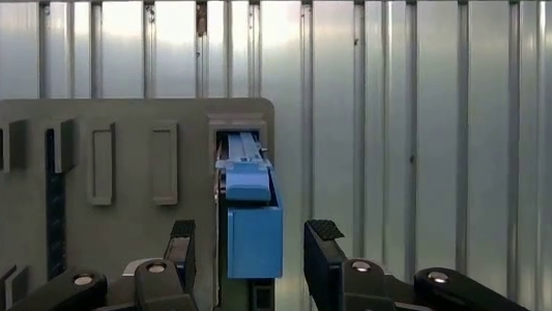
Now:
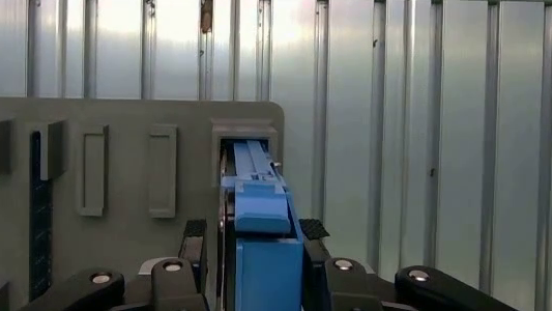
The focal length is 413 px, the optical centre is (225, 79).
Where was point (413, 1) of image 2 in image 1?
[390, 3]
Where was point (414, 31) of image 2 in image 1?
[391, 30]
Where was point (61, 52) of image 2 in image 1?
[70, 56]
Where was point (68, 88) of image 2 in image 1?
[77, 89]
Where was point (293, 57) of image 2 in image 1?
[282, 56]
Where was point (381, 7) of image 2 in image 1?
[361, 9]
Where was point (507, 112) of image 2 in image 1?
[478, 102]
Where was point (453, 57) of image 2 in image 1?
[427, 53]
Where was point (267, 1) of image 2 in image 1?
[257, 6]
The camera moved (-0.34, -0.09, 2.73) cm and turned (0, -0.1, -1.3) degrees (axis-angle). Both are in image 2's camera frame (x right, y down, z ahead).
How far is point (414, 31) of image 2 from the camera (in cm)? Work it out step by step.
In image 1: (391, 30)
Lens distortion: small
Without the rotation = (391, 30) rotated by (0, 0.1, 1.3) degrees = (393, 34)
Disparity in x = 393 - 414 = -21 px
Pixels from centre = 393 - 225 = 168 px
Depth = (focal length * move right - pixels from centre * move ahead) / disparity = (413 * (-0.34) - 168 * 2.73) / (-21) = (-140.42 - 458.64) / (-21) = -599.06 / (-21) = 28.5 cm
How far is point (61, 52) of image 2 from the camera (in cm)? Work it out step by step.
In image 1: (70, 56)
Lens distortion: small
Without the rotation = (70, 56) rotated by (0, 0.1, 1.3) degrees = (71, 53)
Disparity in x = 71 - 61 = 10 px
Pixels from centre = 71 - 225 = -154 px
Depth = (focal length * move right - pixels from centre * move ahead) / disparity = (413 * (-0.34) - (-154) * 2.73) / 10 = (-140.42 - (-420.42)) / 10 = 280 / 10 = 28.0 cm
